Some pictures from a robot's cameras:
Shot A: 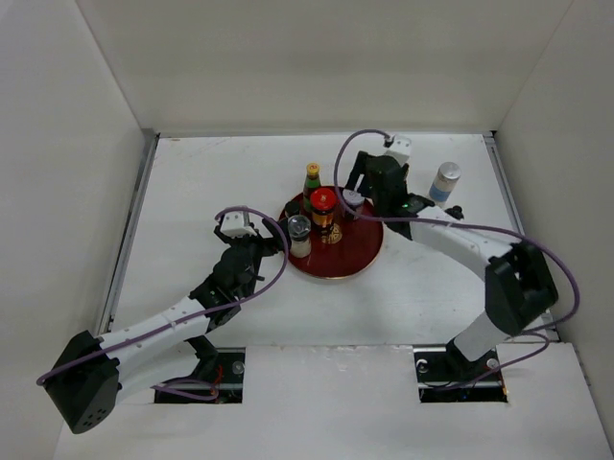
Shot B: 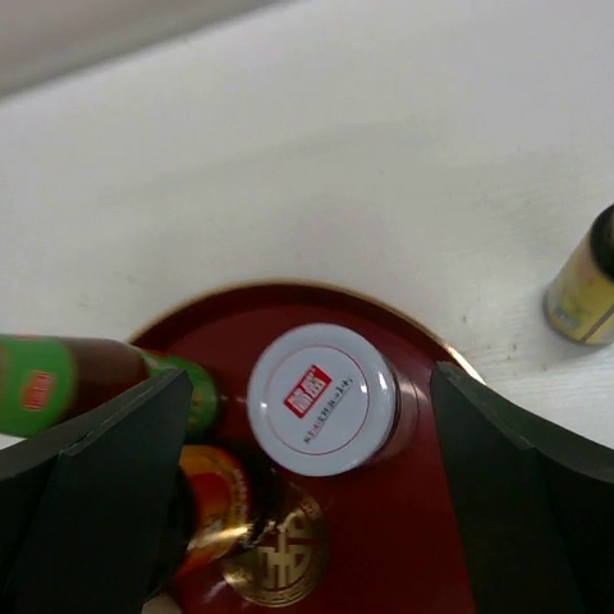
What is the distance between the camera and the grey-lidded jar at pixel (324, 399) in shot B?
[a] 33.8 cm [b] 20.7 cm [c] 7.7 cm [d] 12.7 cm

b

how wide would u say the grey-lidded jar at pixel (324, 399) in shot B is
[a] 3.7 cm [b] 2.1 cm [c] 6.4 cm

c

